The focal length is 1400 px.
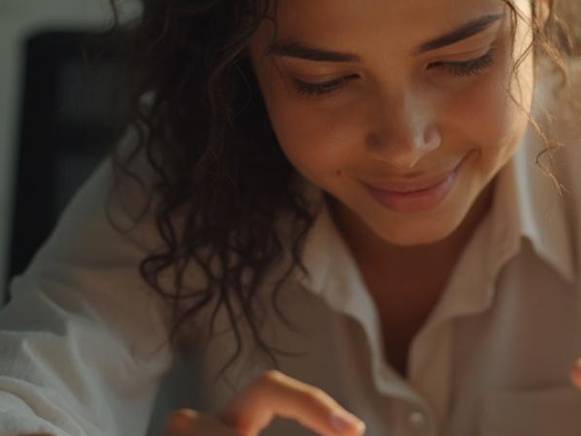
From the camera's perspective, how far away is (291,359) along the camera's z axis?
1279 millimetres

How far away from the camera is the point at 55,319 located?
109 cm

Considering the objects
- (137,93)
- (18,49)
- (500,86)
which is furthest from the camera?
(18,49)

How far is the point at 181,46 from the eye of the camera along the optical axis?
1.14 meters

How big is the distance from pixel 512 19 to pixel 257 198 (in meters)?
0.29

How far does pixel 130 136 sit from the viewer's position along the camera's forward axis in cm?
126

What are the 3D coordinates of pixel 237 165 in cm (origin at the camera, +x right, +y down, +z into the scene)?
(-4, -4, 116)

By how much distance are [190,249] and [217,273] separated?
0.04 metres

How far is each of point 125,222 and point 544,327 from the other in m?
0.39

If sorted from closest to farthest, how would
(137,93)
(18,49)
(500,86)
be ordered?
(500,86), (137,93), (18,49)

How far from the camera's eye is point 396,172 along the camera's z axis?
40.6 inches

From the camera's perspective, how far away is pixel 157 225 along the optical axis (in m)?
1.18

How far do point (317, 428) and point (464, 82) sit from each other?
0.37 metres

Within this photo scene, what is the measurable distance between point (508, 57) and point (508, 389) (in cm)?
38

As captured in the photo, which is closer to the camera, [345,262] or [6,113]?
[345,262]

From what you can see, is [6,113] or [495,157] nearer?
[495,157]

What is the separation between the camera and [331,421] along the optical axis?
698mm

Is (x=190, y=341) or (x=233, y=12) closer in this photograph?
(x=233, y=12)

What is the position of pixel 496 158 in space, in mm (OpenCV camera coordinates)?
(157, -46, 1067)

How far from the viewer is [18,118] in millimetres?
1482

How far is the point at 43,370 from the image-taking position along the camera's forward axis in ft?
3.37

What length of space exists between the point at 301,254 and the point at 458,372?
0.64 ft

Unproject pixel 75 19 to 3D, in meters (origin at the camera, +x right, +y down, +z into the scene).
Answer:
(-0.36, -0.33, 2.40)
